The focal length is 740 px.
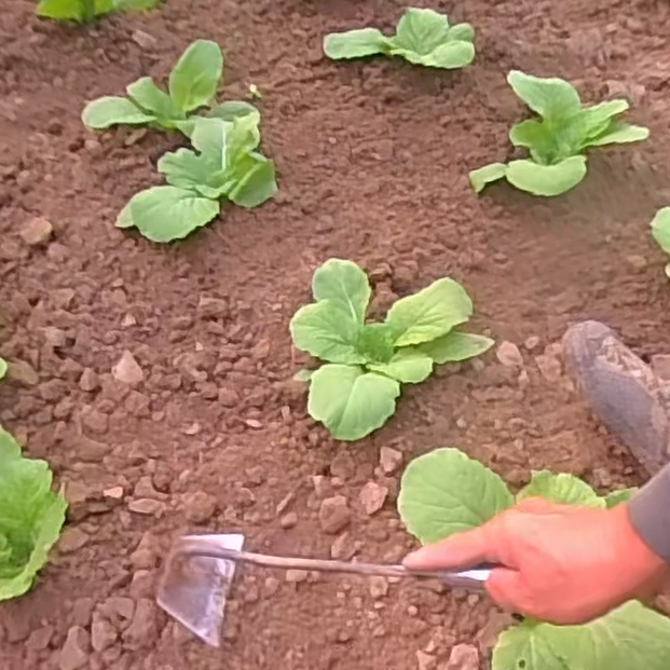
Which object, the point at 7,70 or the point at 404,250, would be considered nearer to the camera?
the point at 404,250

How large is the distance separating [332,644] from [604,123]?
676 millimetres

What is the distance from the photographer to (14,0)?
46.53 inches

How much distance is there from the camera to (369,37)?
1093 millimetres

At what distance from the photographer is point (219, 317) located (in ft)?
2.662

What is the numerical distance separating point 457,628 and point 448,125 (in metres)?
0.671

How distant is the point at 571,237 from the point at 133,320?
51.4 centimetres

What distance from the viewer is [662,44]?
113.0cm

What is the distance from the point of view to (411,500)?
0.623 metres

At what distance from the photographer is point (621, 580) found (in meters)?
0.423

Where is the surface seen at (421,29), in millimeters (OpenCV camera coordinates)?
(125, -443, 1075)

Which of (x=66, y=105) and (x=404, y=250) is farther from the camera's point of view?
(x=66, y=105)

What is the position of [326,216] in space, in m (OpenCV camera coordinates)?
(-0.011, -0.147, 0.919)

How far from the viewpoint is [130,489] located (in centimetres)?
67.7

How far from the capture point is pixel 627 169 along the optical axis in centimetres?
95.3

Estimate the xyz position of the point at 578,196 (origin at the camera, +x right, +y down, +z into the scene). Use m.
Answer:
(0.301, -0.170, 0.919)

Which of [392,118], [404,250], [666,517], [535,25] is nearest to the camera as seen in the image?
[666,517]

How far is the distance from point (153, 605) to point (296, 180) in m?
0.565

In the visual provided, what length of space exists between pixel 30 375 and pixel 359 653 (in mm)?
427

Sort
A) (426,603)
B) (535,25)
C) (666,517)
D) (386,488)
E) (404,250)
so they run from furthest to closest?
(535,25) → (404,250) → (386,488) → (426,603) → (666,517)

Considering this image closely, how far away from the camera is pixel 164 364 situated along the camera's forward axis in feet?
2.525

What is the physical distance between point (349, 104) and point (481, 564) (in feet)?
2.388

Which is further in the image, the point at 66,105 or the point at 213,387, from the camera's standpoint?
the point at 66,105
